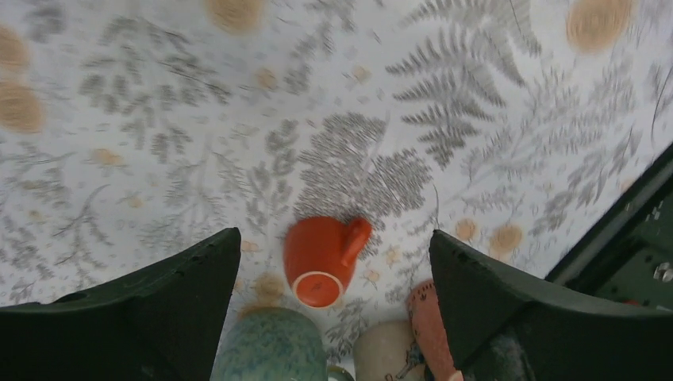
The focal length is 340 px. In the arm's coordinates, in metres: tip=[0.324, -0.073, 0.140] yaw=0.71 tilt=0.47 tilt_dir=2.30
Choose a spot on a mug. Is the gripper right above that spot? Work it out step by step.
Mug: pixel (325, 244)
Where the gripper would land: (337, 154)
Error right in the image: about -0.008 m
Error up in the image: about -0.063 m
Image right, in the arm's axes = (cos(yaw), sin(yaw)) = (cos(0.71), sin(0.71)) = (0.758, 0.652)
Image up, in the arm's axes = (-sin(yaw), cos(yaw)) = (-0.652, 0.758)
Move = error right * image right + error up * image up = -0.008 * (0.758, 0.652) + (-0.063) * (-0.652, 0.758) = (0.035, -0.053) m
Goal = tip + move = (0.324, -0.073) + (0.035, -0.053) = (0.359, -0.126) m
Distance to move = sqrt(0.035^2 + (-0.053)^2) = 0.064 m
Lined up (within 0.02 m)? 0.064 >= 0.02, so no
